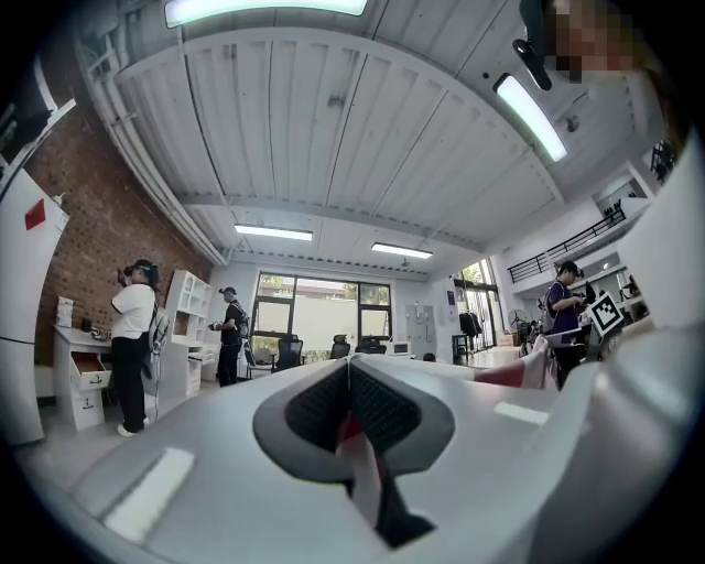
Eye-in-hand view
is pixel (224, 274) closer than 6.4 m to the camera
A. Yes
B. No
A.
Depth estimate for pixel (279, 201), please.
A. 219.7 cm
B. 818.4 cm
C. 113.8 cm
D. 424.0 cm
A.
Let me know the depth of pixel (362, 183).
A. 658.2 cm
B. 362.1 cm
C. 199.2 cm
C.
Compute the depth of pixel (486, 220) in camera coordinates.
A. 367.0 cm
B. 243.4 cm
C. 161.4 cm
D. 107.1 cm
B.
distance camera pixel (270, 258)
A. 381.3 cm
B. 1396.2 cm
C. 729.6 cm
A.
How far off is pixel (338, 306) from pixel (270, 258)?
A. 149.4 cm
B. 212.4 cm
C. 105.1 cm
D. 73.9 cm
B.
